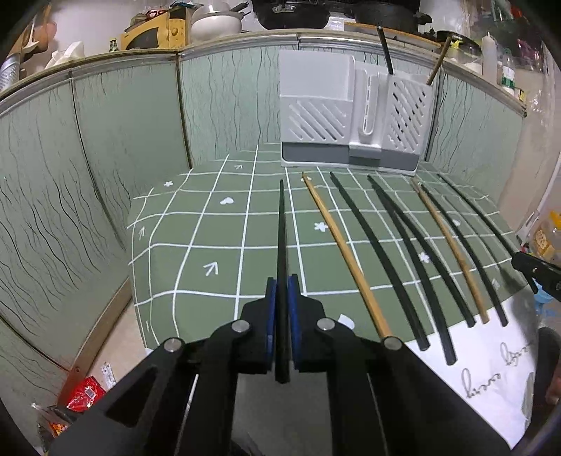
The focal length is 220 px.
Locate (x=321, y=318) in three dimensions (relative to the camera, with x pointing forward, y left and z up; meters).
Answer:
(0.086, -0.018, -0.037)

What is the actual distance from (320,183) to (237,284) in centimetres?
17.9

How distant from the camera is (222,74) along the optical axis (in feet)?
1.863

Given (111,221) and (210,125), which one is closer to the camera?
(111,221)

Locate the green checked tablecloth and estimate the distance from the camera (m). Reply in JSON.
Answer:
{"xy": [210, 228], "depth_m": 0.205}

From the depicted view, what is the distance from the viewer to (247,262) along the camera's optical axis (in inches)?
6.84

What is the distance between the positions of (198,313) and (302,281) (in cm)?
8.1

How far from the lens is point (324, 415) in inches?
3.38

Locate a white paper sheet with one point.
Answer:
(484, 368)

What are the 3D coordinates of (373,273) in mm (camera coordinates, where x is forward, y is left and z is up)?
(164, -77, -34)

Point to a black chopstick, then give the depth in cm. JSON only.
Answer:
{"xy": [281, 228], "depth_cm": 19.4}

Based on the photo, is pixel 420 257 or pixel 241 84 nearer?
pixel 420 257

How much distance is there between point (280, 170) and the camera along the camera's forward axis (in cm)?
31.0

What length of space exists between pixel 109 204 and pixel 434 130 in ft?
3.334

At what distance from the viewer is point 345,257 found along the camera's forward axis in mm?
176

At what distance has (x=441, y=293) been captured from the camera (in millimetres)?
142

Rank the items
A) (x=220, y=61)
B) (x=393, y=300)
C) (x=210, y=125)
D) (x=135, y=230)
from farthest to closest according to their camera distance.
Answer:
(x=210, y=125), (x=220, y=61), (x=135, y=230), (x=393, y=300)

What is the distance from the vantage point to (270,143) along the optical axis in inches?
16.48

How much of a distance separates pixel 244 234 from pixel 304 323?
0.131m

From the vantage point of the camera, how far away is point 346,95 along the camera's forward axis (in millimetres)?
253
